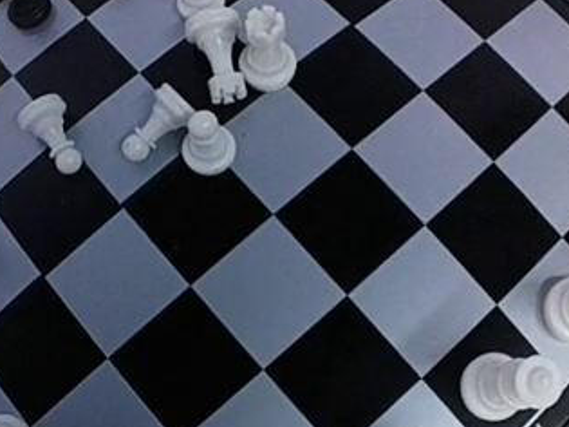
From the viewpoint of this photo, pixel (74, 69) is 7.9 in away.
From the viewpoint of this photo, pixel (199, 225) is 7.3 in away.
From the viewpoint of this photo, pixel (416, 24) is 8.1 in away.
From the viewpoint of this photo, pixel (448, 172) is 7.5 in away.
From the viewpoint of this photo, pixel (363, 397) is 6.7 in away.
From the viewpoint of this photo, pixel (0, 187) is 7.4 in away.
